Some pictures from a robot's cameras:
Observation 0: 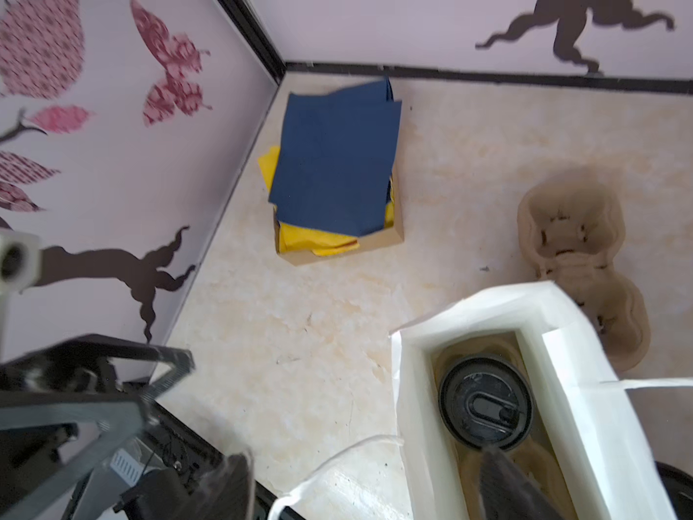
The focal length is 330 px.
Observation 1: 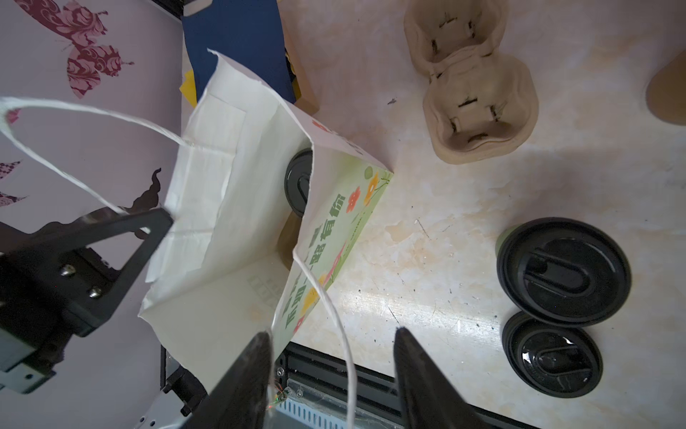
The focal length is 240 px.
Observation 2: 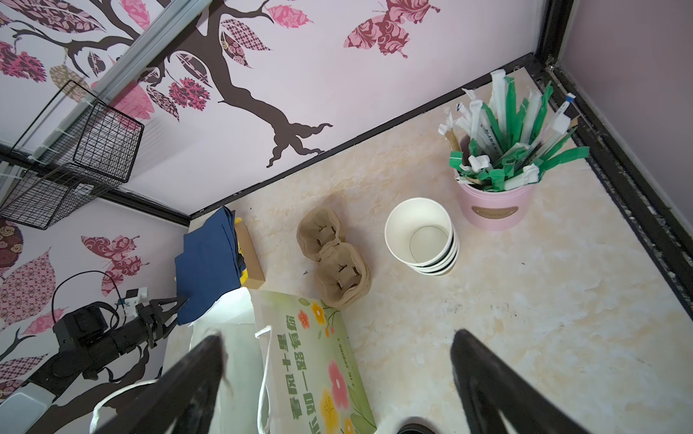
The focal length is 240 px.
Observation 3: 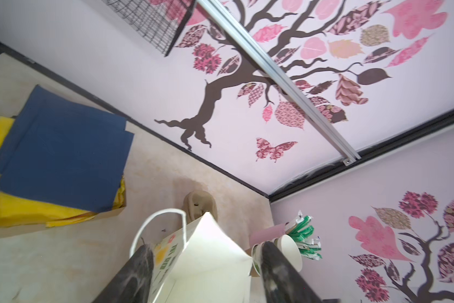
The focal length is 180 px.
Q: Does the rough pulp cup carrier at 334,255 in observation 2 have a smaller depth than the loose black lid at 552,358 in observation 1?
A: No
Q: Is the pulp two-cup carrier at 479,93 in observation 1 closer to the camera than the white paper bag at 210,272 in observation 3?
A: Yes
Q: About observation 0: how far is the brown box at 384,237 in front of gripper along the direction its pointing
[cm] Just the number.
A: 41.9
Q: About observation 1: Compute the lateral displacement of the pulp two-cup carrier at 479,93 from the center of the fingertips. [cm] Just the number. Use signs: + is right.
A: 18.8
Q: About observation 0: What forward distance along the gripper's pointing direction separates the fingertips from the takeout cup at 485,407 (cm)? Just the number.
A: 16.3
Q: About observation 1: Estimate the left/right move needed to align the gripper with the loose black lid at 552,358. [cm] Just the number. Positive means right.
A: 25.6
